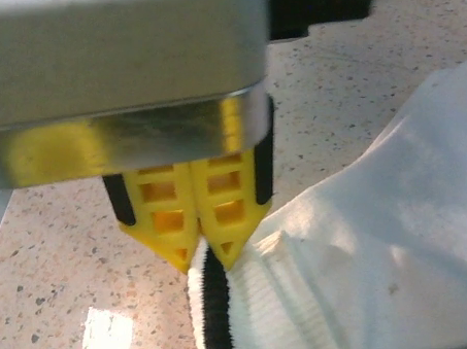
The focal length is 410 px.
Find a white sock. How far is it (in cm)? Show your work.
Pixel: (386, 263)
Edges: (336, 175), (460, 346)
Span in the image = sqrt((460 - 336)^2 + (346 - 175)^2) = 211 px
Physical span ≈ 9.1 cm
Distance from the camera = focal length * physical span / span in the image = 410 * 9.1 / 211 = 17.7 cm
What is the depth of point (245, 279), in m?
0.156
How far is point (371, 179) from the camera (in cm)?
19.6
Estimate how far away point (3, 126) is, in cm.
4.9
